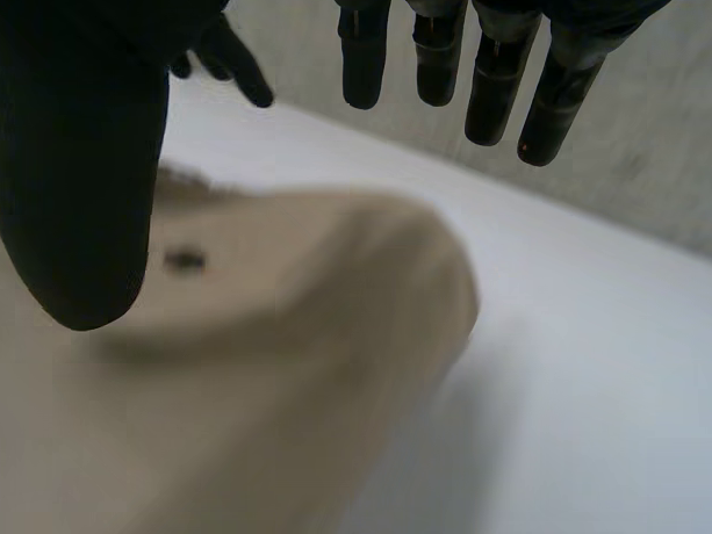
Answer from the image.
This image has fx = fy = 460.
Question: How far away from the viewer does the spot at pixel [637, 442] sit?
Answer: 31.4 centimetres

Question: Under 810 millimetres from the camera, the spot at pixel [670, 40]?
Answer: yes

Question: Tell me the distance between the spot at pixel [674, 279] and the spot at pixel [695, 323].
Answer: 7.0 centimetres

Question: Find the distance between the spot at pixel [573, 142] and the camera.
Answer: 56.8 centimetres

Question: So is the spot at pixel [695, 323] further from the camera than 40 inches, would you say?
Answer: no

